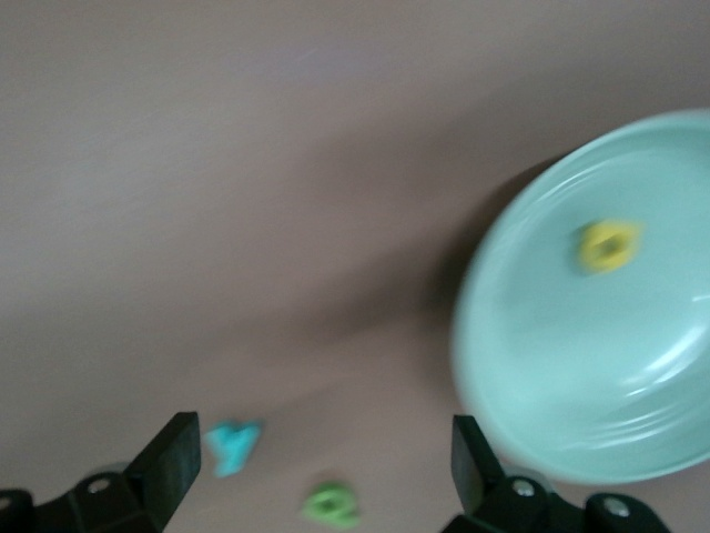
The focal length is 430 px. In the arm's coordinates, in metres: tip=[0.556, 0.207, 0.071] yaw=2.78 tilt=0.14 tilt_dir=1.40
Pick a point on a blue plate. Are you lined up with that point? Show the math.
Blue plate: at (582, 363)
Where the gripper would land: (332, 341)
Error right in the picture ≈ 0.142 m
Error up in the picture ≈ -0.017 m
Picture right, in the arm's axes = (cos(yaw), sin(yaw)) = (cos(2.78), sin(2.78)) = (-0.935, 0.354)
Picture up, in the arm's axes = (-sin(yaw), cos(yaw)) = (-0.354, -0.935)
Move = error right × picture right + error up × picture up = 0.142 × (-0.935, 0.354) + (-0.017) × (-0.354, -0.935) = (-0.127, 0.066) m
New position = tip + move = (0.556, 0.207) + (-0.127, 0.066) = (0.429, 0.273) m
Length of the move = √((-0.127)² + 0.066²) = 0.143 m
Lined up (within 0.02 m)? 0.143 ≥ 0.02, so no
